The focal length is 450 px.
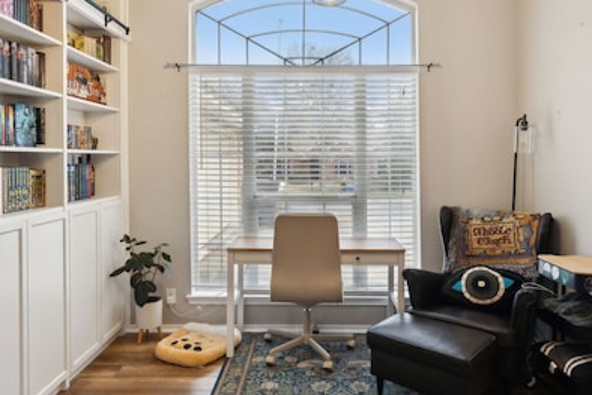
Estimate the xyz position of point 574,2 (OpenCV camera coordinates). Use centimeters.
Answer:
(173, -121, 271)

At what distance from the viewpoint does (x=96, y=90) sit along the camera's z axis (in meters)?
3.12

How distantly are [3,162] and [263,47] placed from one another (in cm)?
203

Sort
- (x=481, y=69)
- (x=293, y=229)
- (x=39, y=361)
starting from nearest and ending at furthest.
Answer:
(x=39, y=361) < (x=293, y=229) < (x=481, y=69)

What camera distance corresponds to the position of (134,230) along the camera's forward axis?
3.53 metres

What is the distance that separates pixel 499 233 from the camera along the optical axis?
3.13 meters

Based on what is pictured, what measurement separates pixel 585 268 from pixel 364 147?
1.69 metres

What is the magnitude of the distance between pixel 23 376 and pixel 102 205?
1.14 metres

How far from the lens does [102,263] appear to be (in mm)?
3083

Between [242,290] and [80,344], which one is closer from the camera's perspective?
[80,344]

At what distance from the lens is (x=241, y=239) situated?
3.34 meters

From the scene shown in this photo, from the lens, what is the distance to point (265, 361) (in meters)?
3.05

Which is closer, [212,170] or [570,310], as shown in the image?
[570,310]

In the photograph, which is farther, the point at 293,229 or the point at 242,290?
the point at 242,290

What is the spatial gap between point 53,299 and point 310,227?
1.53 meters

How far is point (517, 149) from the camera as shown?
332 cm

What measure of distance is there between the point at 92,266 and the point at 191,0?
210cm

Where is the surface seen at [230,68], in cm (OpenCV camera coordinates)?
(-52, -103, 346)

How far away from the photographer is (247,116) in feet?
11.5

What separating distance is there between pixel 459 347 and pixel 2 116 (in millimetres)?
2582

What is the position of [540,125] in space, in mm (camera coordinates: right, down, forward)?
(1738, -521, 3181)

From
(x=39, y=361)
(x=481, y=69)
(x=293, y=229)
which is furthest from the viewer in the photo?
(x=481, y=69)

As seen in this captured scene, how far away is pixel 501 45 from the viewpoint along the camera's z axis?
3434mm
